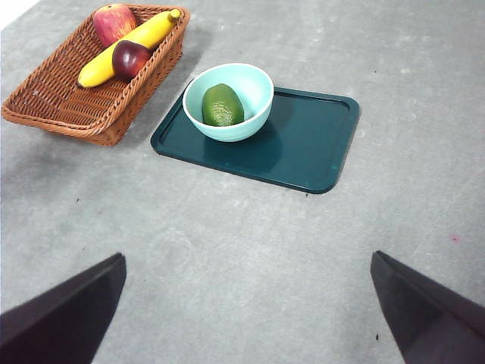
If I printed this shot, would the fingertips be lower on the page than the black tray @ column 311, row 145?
Yes.
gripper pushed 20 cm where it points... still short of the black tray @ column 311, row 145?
Yes.
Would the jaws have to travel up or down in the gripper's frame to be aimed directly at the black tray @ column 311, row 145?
Down.
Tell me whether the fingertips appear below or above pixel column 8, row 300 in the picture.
Above.
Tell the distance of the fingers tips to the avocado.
35.6 cm.
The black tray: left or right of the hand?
Right.
